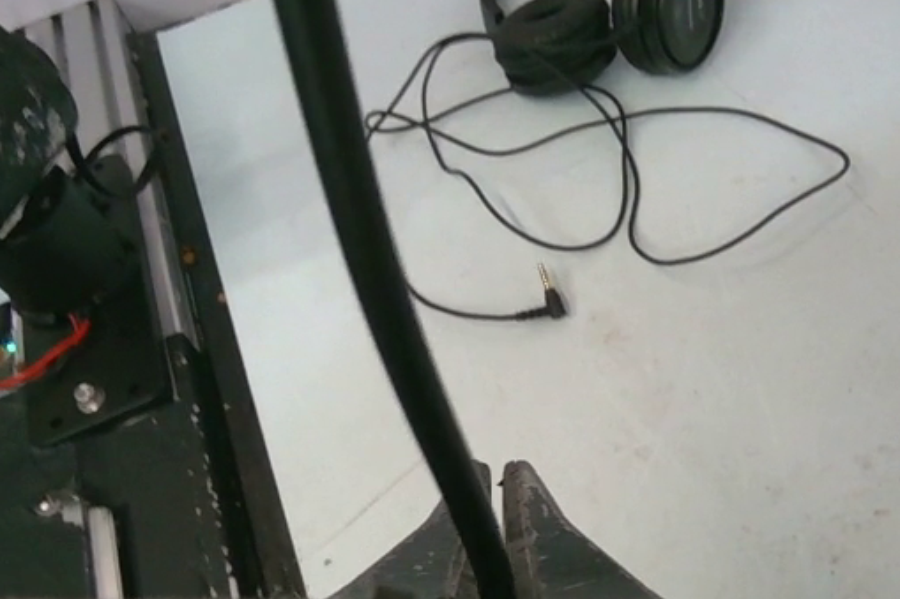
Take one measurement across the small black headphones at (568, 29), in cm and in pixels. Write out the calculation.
Physical size ~ 13.1 cm
Edge pixels: (487, 29), (718, 29)
Size in the image = 718 - 487 = 231 px
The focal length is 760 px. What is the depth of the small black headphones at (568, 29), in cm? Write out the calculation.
Distance = focal length * physical size / size in the image = 760 * 13.1 / 231 = 43.1 cm
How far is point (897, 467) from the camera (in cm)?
30.0
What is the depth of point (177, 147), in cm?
48.3
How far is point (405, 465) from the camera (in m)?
0.336
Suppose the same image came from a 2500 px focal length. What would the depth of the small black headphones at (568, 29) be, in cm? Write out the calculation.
Distance = focal length * physical size / size in the image = 2500 * 13.1 / 231 = 141.8 cm
